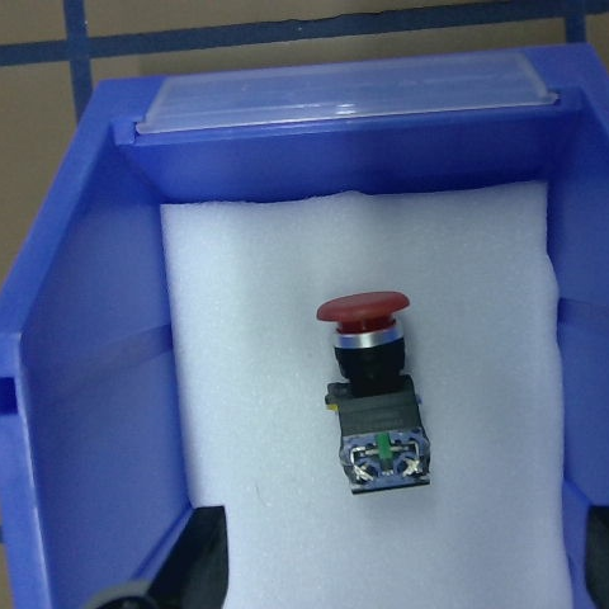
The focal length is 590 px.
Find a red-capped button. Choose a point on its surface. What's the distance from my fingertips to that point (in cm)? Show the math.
Where the fingertips would meet: at (411, 517), depth ~ 16.0 cm
Red-capped button: at (367, 311), depth ~ 22.7 cm
Forward = object depth - fingertip depth = 22.7 - 16.0 = 6.7 cm
Right of the fingertips ~ -1.2 cm
Down from the fingertips ~ -5.6 cm
Total distance = sqrt(forward**2 + right**2 + down**2) = sqrt(6.7**2 + (-1.2)**2 + (-5.6)**2) = 8.8 cm
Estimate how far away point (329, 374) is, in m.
0.264
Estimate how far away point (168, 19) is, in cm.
27.9
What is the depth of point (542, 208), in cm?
25.5
